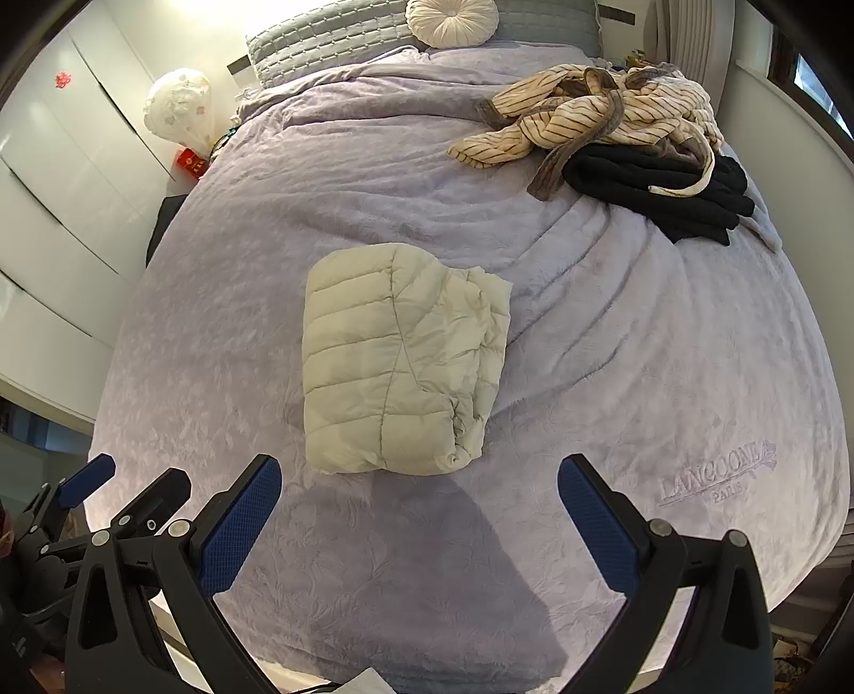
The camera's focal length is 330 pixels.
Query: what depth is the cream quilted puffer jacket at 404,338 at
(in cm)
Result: about 34.7 centimeters
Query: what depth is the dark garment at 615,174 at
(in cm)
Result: about 42.1 centimeters
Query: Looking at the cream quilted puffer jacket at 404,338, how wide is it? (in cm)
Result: about 23.4 centimeters
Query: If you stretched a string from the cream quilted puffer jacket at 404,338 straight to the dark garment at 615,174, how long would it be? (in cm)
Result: about 46.5 centimeters
